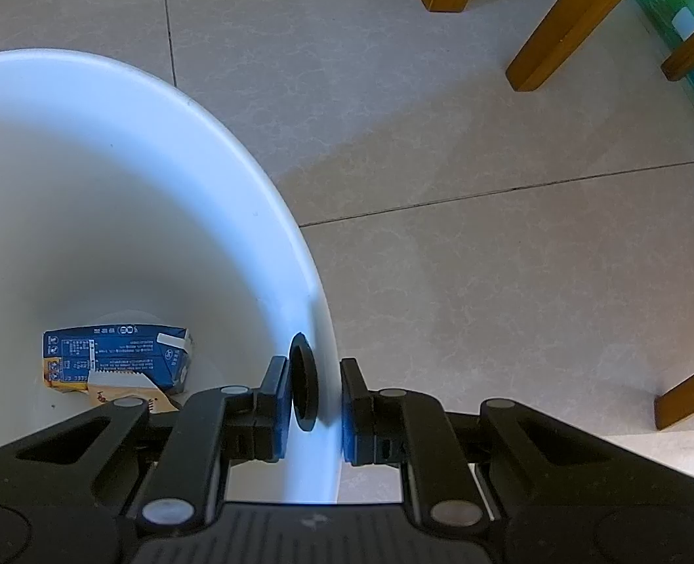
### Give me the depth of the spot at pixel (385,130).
Estimated at 45.4 centimeters.

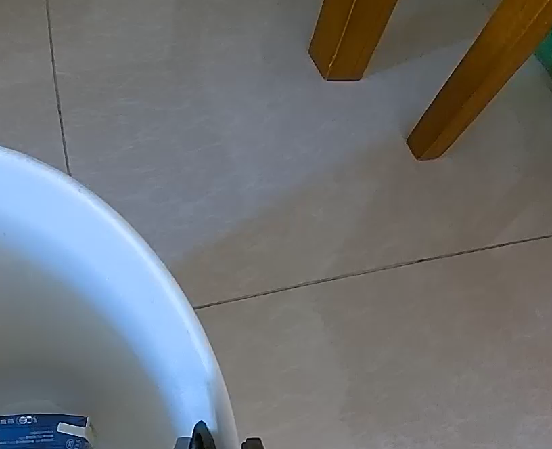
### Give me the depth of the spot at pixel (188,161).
Estimated at 48.9 centimeters.

